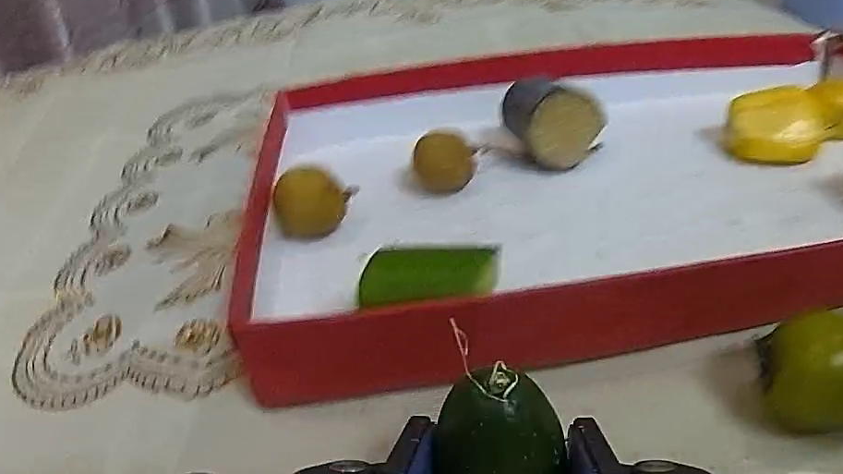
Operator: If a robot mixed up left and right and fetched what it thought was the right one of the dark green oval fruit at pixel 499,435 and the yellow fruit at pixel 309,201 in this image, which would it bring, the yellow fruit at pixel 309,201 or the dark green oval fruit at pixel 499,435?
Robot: the yellow fruit
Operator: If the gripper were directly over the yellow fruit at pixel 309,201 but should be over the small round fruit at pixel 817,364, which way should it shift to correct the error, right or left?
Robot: right
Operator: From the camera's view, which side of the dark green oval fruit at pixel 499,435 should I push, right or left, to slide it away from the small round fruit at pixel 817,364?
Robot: right
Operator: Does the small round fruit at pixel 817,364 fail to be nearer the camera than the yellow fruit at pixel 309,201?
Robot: no
